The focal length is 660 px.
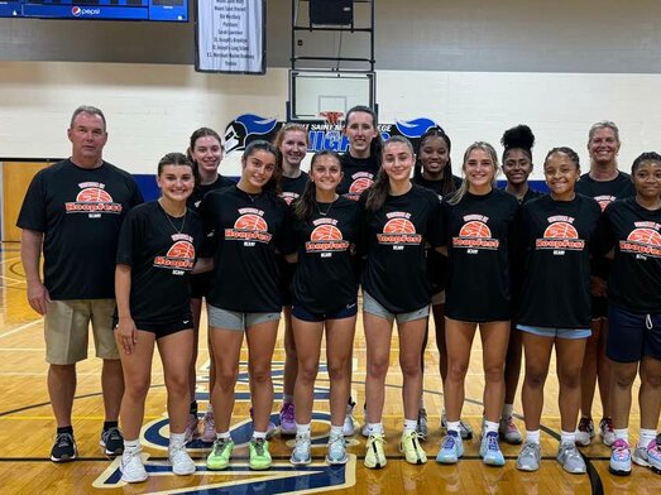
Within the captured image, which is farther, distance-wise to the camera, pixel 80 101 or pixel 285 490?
pixel 80 101

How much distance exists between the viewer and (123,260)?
329cm

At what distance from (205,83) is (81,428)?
481 inches

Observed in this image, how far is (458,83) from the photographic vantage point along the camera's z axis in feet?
49.3

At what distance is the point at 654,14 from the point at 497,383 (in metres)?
15.0

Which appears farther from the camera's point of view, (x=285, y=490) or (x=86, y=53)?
(x=86, y=53)

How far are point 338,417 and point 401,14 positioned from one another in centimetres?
1373

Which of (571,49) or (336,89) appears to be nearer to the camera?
(336,89)

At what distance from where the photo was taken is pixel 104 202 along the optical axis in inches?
142

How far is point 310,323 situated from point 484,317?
898 mm

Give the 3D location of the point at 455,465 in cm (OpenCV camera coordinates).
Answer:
(66, 114, 342)

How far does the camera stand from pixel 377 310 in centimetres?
346

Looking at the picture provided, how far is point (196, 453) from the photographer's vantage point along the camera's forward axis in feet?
12.2

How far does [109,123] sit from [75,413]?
12.3 metres

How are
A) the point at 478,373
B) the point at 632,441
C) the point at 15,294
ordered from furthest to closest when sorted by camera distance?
the point at 15,294
the point at 478,373
the point at 632,441

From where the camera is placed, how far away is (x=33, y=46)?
1617 centimetres

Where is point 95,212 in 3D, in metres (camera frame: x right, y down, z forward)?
(-1.20, -0.18, 3.59)

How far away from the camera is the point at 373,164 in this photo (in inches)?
159

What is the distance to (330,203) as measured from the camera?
350 centimetres

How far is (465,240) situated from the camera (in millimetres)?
3328

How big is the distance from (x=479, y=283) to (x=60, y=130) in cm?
1466

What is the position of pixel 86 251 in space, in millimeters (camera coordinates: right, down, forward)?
(-1237, 23, 3558)

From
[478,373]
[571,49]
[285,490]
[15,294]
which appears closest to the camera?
[285,490]
